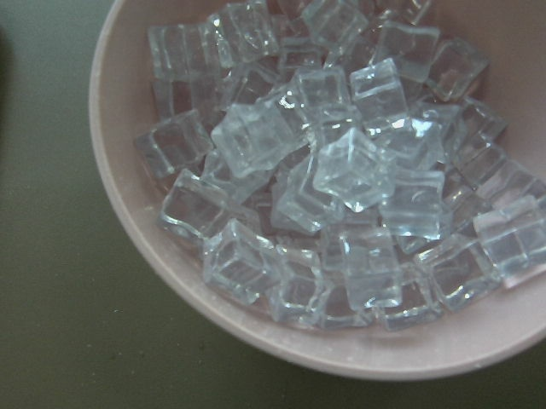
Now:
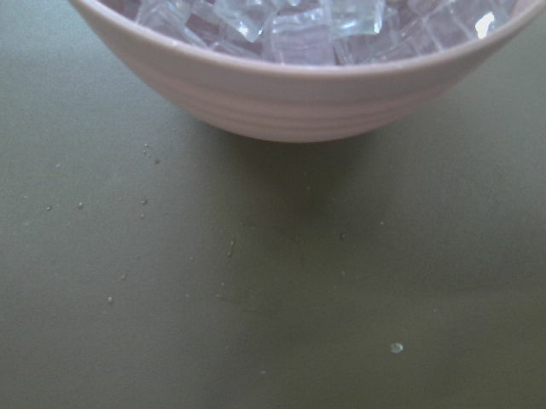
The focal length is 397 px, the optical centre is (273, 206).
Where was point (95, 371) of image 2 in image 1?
out of view
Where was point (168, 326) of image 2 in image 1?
out of view
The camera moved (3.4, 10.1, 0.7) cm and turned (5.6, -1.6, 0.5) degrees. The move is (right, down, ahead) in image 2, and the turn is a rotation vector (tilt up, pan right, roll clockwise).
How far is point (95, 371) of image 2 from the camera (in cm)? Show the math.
Same point in image 1: out of view, so can't triangulate
Depth by eye ≈ 16.3 cm
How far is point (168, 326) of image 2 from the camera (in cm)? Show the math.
Same point in image 1: out of view, so can't triangulate
Depth by eye ≈ 16.9 cm
